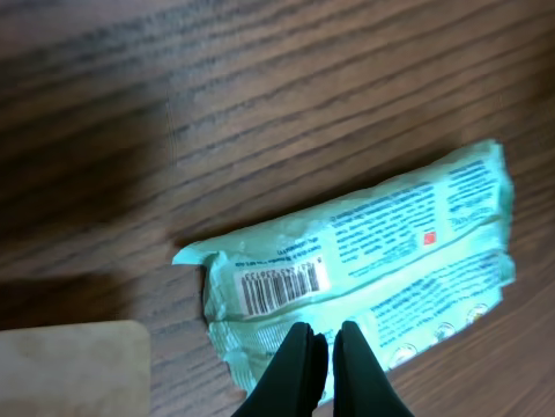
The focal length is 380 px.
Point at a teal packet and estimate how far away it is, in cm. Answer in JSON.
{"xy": [386, 260], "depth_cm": 12.9}
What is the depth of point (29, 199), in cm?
10.0
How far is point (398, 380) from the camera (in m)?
0.188
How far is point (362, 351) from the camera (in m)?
0.076
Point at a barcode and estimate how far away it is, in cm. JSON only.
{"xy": [271, 287], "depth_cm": 11.7}
